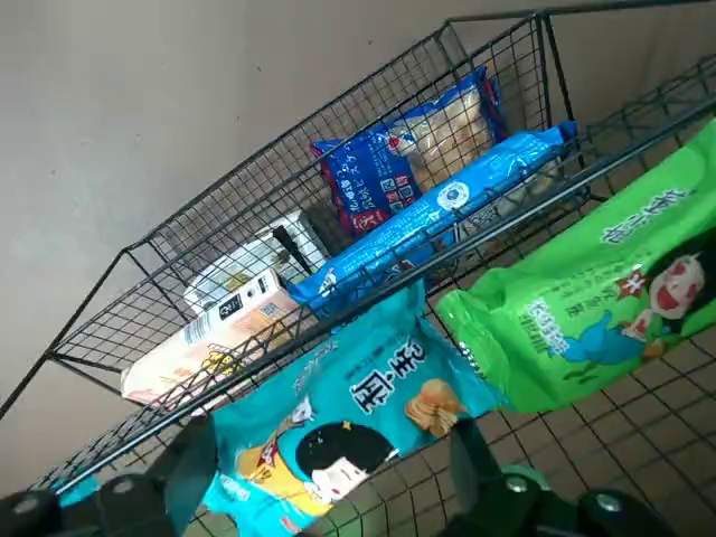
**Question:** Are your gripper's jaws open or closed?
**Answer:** Open

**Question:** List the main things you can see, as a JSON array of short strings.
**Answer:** ["black wire baskets", "teal snack bag", "green snack bag", "long blue package", "blue and red bag with a clear window", "pale orange and white carton", "white package", "wall", "black gripper jaws"]

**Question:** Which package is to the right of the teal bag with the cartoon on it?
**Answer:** The green bag with a cartoon on it is to the right of the teal bag.

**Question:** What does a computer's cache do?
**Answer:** A cache keeps recently or often used data close at hand so the computer can get it faster.

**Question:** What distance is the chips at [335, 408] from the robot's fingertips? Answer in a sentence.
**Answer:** Measured from the fingertips, the chips at [335, 408] is 0.024m away.

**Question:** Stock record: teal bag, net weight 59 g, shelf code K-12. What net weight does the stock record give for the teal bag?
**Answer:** The stock record gives the teal bag a net weight of 59 g.

